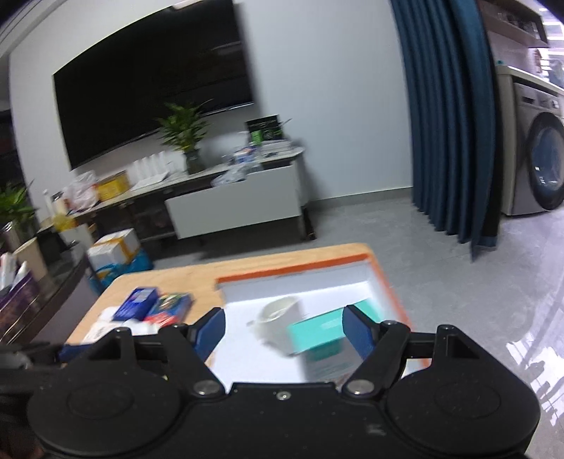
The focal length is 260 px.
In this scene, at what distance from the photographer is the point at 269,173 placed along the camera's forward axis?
110.2 centimetres

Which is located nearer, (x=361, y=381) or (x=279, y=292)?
(x=361, y=381)

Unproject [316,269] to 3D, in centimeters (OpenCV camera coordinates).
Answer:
(4.7, 3.0, 38.0)

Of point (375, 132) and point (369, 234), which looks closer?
point (369, 234)

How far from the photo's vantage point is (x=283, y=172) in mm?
1100

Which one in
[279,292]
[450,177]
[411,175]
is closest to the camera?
[279,292]

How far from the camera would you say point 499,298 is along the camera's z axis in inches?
28.40

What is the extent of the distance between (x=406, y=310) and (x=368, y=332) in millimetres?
835

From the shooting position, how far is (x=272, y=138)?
1.38 m

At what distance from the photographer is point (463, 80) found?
720mm

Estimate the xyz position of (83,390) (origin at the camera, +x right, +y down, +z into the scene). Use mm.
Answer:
(-50, 35, 44)

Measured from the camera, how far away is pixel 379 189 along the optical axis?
1642 millimetres

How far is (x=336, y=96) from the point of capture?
1337 millimetres

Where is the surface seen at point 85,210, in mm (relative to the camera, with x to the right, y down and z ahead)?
(-1227, -233, 1272)

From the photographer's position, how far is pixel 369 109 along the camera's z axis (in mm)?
1372

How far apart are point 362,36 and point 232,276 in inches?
62.59

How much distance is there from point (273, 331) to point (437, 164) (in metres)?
1.24

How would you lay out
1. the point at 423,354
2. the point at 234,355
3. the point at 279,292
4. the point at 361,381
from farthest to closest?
the point at 279,292, the point at 234,355, the point at 423,354, the point at 361,381

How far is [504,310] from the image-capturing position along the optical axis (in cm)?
67.0

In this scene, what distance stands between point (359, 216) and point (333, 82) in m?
0.83

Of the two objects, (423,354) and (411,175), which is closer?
(423,354)

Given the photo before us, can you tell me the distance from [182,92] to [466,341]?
162.1cm

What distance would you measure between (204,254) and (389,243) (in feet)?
3.27
